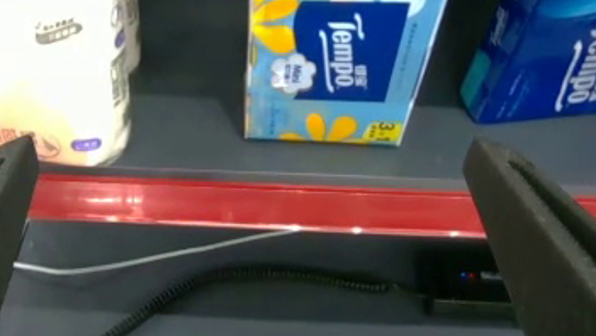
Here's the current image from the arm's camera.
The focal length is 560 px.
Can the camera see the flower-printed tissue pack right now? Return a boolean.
true
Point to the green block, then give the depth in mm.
green block not found
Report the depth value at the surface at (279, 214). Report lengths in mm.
461 millimetres
